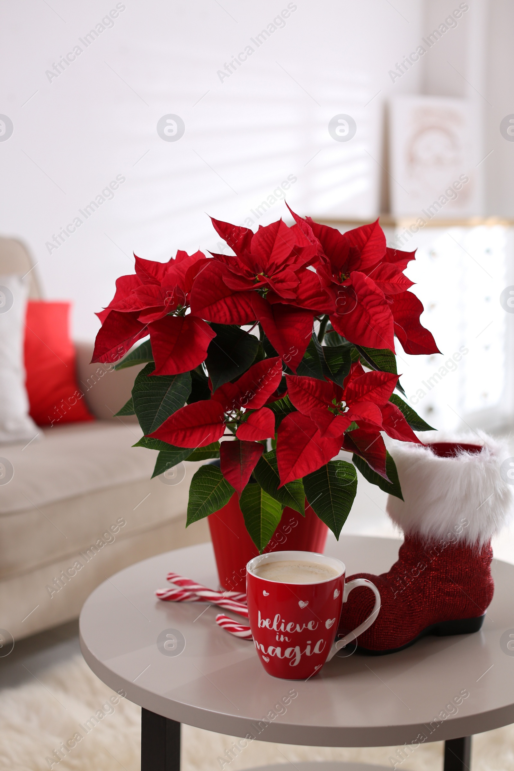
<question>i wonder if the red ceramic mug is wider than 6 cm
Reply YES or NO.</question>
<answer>YES</answer>
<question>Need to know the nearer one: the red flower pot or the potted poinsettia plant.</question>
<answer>the potted poinsettia plant</answer>
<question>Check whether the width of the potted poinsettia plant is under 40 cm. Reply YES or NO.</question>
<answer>YES</answer>
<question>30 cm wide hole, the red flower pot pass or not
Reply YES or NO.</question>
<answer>YES</answer>
